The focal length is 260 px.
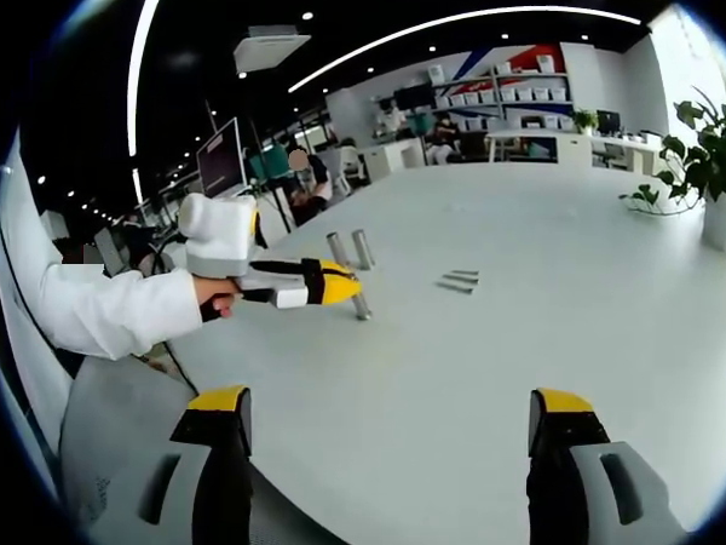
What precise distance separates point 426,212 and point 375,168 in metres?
3.398

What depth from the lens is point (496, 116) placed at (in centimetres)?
404.0

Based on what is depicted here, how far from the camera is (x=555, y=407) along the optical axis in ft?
0.224

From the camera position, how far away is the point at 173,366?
13.26 inches

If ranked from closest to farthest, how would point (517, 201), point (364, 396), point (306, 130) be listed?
point (364, 396), point (517, 201), point (306, 130)

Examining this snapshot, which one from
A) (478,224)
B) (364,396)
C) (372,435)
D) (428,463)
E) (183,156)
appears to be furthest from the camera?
(183,156)

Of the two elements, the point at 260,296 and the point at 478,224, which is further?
the point at 478,224

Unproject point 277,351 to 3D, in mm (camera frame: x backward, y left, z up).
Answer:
(-309, 112, -102)

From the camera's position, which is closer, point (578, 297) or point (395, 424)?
point (395, 424)

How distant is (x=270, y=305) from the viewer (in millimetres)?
418

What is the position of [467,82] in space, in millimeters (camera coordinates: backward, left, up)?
(-4002, -2139, 4069)

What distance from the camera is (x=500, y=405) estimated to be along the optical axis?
16.7 cm

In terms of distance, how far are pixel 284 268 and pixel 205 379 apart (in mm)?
216

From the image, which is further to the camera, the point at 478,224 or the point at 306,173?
the point at 306,173

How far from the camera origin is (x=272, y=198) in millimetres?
2113

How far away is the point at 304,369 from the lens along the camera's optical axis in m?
0.270

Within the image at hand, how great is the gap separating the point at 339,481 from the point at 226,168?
2.974 ft

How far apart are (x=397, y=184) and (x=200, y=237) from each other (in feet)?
2.750

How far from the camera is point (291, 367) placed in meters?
0.279

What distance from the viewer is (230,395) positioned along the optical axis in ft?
0.305

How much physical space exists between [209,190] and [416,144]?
3.754 meters

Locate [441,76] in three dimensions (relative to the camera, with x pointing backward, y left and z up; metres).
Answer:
(-4.258, -1.639, 4.363)

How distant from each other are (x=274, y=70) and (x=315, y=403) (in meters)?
4.715
